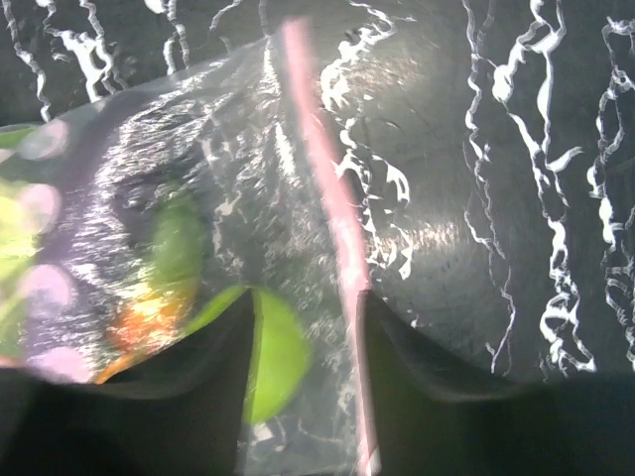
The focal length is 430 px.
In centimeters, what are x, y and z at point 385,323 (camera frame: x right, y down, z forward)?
(1.8, 2.2, 11.3)

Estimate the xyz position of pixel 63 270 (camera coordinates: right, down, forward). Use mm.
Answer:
(-126, 16, 211)

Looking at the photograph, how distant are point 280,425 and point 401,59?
275 millimetres

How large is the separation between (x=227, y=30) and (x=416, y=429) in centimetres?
26.7

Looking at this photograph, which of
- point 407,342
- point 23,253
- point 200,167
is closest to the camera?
point 407,342

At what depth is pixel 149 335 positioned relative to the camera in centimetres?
22.4

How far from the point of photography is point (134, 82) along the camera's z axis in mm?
275

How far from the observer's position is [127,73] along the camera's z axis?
0.900 ft

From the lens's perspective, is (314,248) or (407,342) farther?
(314,248)

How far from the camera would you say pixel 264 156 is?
283 mm

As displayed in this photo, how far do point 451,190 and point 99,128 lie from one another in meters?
0.22

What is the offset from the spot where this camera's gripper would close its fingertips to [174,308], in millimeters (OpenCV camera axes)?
(-75, 18, 84)

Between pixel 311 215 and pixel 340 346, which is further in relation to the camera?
pixel 340 346

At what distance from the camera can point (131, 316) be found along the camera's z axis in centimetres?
22.1

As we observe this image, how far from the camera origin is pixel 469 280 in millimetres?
300

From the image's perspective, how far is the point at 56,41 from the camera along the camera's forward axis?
0.27 meters

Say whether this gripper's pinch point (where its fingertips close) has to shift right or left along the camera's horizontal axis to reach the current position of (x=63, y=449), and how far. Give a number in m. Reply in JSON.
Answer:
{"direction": "left", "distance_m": 0.020}

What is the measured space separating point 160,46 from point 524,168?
0.25m

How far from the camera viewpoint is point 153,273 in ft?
0.74

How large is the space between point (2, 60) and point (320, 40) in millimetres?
206

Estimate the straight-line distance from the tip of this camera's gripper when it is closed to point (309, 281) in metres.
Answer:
0.15

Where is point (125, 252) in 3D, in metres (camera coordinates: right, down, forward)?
(-0.100, 0.007, 0.222)

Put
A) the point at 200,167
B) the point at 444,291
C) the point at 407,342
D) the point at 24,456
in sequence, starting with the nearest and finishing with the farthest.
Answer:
the point at 24,456 < the point at 407,342 < the point at 200,167 < the point at 444,291

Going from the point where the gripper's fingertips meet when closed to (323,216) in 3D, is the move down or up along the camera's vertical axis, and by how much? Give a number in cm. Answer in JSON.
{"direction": "up", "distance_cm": 3.5}

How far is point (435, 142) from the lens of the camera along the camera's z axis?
280 millimetres

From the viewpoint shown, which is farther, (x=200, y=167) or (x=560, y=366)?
(x=560, y=366)

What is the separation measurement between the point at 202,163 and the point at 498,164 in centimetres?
19.3
